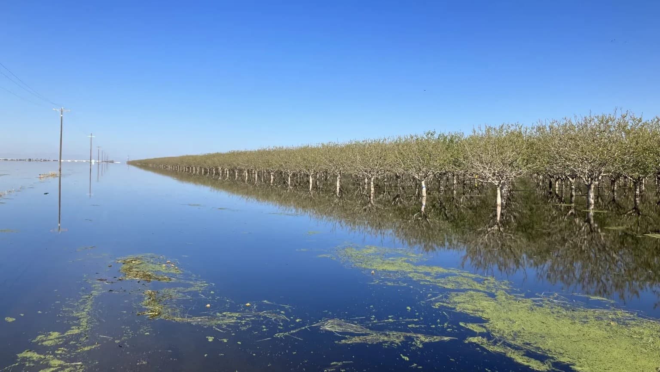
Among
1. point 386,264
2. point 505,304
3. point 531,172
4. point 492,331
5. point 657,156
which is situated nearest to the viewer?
point 492,331

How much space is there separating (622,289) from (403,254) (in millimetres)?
7599

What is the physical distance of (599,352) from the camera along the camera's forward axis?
7.77 m

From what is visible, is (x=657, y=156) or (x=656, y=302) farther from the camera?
(x=657, y=156)

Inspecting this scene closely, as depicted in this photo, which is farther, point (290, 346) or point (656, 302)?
point (656, 302)

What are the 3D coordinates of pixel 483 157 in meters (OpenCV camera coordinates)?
(12.50, -2.33, 31.56)

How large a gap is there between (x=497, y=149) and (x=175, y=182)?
55609 millimetres

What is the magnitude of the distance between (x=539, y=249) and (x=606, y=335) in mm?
9505

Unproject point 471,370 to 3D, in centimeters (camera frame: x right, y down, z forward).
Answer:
(254, 331, 699)

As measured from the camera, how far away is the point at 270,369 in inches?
269

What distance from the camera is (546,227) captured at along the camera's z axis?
23047 millimetres

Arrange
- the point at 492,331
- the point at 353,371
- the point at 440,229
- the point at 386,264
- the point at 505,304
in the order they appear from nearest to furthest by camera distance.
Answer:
1. the point at 353,371
2. the point at 492,331
3. the point at 505,304
4. the point at 386,264
5. the point at 440,229

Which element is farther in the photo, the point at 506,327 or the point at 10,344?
the point at 506,327

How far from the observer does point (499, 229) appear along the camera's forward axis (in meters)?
22.4

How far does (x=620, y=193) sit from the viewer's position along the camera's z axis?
4672 cm

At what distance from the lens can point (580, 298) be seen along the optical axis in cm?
1112

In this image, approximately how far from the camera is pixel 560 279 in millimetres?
13062

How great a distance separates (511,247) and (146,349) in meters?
15.7

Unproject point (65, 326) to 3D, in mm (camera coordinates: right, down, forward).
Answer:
(-5681, 3004, 8328)

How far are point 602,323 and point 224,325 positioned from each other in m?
8.89

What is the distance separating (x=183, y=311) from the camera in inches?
374

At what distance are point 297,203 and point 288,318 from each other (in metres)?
28.2

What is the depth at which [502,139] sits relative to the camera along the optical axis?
127 feet
